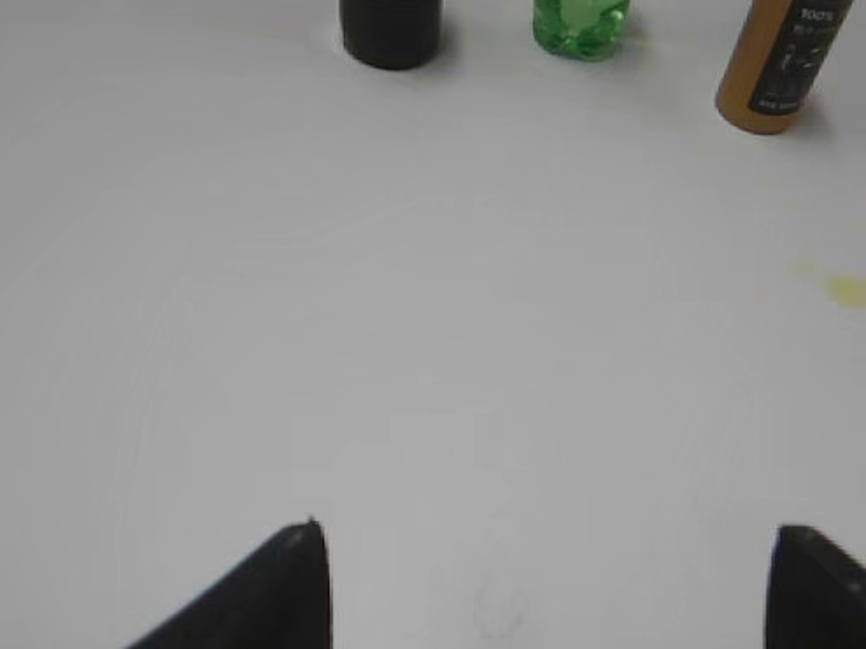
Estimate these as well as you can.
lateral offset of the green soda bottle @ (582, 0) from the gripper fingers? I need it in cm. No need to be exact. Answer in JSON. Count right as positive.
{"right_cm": 2}
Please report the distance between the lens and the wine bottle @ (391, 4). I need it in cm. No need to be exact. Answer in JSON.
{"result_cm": 47}
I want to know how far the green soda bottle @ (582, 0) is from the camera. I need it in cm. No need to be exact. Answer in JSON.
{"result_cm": 50}
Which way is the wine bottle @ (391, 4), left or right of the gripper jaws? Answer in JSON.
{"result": "left"}
